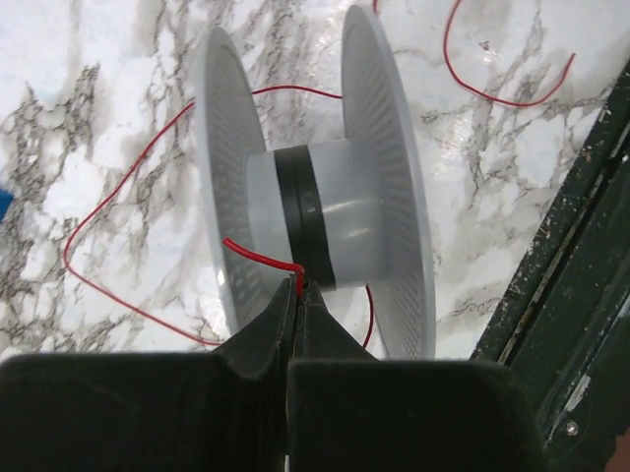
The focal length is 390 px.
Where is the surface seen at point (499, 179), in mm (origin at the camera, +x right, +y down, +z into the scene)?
(148, -50, 312)

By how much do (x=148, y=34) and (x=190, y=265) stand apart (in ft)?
0.598

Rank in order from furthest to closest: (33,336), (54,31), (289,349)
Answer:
1. (33,336)
2. (54,31)
3. (289,349)

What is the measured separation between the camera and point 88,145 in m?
0.304

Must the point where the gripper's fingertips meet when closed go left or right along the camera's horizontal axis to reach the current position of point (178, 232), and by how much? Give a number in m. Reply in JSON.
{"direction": "left", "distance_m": 0.107}

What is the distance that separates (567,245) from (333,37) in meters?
0.258

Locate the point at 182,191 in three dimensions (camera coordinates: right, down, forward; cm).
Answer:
(-10.9, -4.0, 31.0)

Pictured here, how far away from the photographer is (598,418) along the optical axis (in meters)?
0.338

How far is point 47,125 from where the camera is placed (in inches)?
11.88

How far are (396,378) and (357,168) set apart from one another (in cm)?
15.4

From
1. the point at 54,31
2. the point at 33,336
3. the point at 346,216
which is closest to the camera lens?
the point at 346,216

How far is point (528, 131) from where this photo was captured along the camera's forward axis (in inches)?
12.10

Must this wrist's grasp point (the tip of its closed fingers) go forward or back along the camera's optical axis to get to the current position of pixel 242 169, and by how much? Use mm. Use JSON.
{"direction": "forward", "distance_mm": 25}

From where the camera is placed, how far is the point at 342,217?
0.575 feet

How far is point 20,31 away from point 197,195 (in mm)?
180

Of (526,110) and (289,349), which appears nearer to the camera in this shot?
(289,349)

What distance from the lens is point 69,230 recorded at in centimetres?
31.3

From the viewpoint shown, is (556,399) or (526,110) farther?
(556,399)

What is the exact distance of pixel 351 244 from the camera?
0.180 meters

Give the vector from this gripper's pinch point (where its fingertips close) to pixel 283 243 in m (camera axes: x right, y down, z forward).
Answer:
(-0.009, -0.018, 0.025)

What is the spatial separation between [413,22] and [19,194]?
342 mm

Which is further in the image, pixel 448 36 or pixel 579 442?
pixel 579 442

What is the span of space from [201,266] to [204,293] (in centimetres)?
2.3

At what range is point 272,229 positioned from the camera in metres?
0.173

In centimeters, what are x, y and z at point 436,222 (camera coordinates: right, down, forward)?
(9.8, -1.5, 31.7)

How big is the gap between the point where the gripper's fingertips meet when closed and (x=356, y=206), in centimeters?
5.0

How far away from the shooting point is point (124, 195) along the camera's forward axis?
0.310 metres
